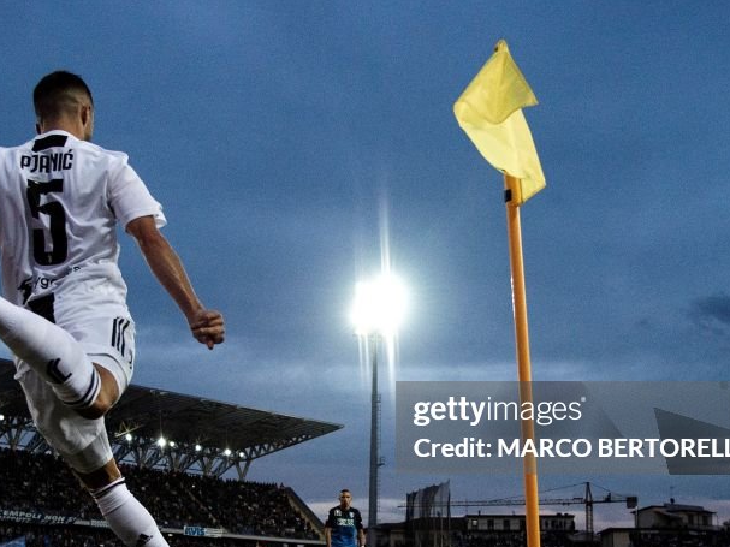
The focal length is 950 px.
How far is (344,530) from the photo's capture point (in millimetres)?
15198

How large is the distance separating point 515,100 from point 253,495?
51961 mm

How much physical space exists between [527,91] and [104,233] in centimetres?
432

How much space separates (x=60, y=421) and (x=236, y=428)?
48.9 m

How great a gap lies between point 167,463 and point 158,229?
4996 cm

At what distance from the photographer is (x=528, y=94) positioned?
7.78 meters

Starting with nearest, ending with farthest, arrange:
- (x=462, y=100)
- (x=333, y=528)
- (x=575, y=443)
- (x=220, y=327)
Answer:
1. (x=220, y=327)
2. (x=462, y=100)
3. (x=333, y=528)
4. (x=575, y=443)

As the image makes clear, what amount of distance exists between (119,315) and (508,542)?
203ft

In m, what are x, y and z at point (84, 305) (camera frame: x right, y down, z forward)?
(-1.34, 0.15, 4.43)

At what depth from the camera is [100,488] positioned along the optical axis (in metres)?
5.12

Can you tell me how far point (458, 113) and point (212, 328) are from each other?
4.28 m

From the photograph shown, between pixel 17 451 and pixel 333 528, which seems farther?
pixel 17 451

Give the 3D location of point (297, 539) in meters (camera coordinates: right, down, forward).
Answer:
(-3.87, 15.23, 54.01)

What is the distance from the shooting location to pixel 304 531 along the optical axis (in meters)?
55.6

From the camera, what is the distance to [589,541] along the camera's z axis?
63.7m

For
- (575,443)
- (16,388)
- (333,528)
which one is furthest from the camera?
(16,388)

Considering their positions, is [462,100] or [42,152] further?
[462,100]

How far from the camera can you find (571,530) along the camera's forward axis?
2802 inches

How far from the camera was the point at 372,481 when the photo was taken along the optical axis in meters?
32.1

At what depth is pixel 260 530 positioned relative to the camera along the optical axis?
52.9 metres

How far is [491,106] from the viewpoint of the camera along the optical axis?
7.87m

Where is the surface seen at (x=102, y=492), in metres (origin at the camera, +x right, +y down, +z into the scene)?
(-1.45, 1.21, 5.14)

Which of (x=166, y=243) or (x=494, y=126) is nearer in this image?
(x=166, y=243)
